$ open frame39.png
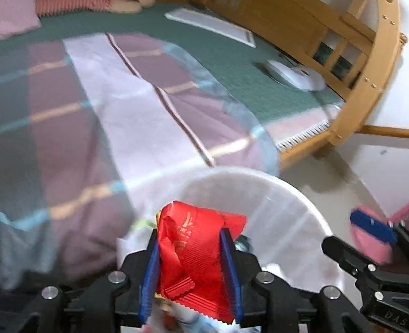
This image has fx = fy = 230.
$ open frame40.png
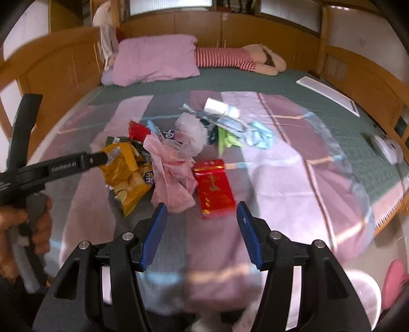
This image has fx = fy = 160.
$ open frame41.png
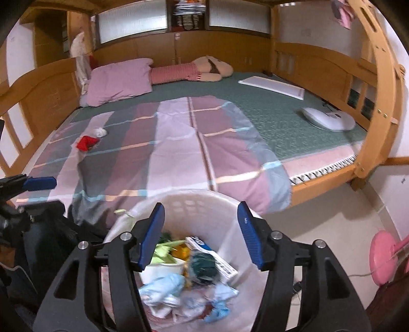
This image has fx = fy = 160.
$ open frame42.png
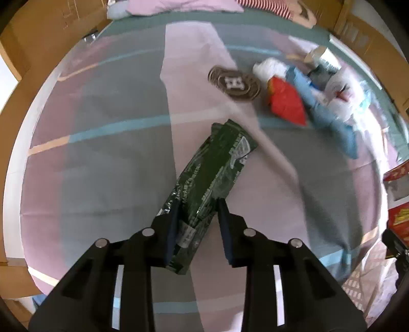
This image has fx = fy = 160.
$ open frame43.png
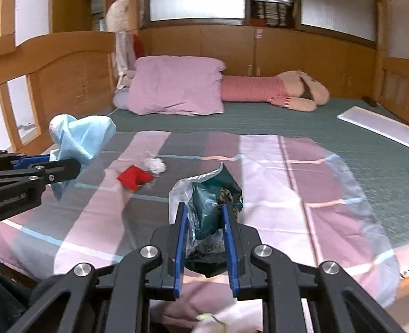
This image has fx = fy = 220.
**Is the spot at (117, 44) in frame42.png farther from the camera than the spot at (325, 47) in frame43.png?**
no

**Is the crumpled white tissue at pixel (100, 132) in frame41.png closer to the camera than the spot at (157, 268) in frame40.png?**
no

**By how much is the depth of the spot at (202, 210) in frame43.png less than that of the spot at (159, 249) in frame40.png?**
3.4 inches

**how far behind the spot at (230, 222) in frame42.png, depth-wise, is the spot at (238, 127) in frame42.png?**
approx. 2.2 inches

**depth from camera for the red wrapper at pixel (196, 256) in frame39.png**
approx. 4.4 inches

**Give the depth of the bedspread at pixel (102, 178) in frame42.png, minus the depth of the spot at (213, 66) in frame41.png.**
-37.5 inches

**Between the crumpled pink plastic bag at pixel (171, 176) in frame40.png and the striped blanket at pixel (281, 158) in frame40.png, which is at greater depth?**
the striped blanket

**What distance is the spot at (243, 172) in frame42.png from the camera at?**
approx. 6.2 inches

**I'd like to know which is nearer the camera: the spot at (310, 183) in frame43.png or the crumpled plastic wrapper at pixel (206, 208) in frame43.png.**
the crumpled plastic wrapper at pixel (206, 208) in frame43.png

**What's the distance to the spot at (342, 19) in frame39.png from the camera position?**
approx. 34.1 inches

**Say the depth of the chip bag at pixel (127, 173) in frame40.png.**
approx. 9.6 inches

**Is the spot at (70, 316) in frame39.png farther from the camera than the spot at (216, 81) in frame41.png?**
no

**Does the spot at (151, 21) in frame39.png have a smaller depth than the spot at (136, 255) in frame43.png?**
no

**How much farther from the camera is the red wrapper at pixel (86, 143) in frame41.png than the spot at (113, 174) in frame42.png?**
12.3 inches

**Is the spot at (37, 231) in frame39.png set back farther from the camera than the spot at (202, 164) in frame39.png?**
no

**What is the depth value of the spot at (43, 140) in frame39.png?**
approx. 11.7 inches

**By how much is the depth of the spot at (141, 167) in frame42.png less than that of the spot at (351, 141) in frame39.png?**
40.3 inches

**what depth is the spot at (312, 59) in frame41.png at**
approx. 33.2 inches

